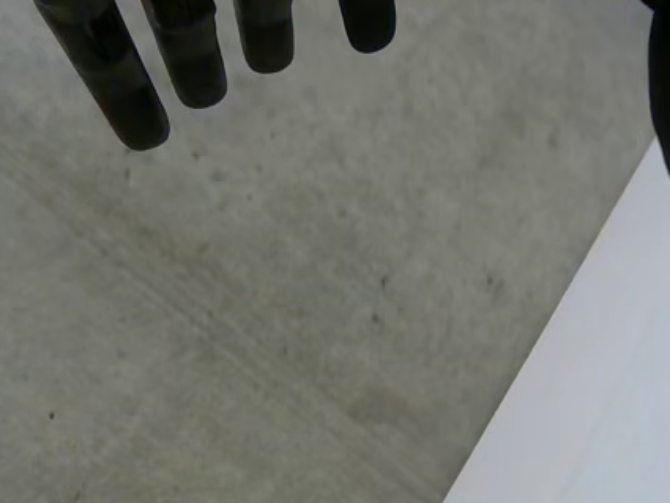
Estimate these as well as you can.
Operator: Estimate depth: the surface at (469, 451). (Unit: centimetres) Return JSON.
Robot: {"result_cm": 58.1}
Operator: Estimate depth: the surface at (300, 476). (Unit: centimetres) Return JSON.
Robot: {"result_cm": 53.5}
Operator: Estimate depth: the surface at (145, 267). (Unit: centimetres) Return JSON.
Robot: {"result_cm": 55.4}
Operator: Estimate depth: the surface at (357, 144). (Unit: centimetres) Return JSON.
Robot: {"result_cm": 64.5}
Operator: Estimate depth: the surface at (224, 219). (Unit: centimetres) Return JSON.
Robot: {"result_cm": 58.6}
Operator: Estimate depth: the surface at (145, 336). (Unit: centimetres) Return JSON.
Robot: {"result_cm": 53.7}
